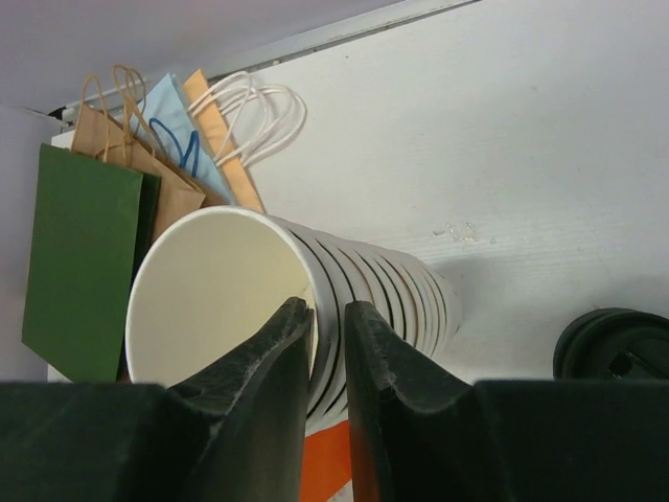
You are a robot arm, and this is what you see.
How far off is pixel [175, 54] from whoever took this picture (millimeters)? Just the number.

532

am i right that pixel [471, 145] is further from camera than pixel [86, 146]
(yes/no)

No.

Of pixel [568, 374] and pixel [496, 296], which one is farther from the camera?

pixel [496, 296]

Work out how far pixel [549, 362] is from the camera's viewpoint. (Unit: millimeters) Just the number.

356

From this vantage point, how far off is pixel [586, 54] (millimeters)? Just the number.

359

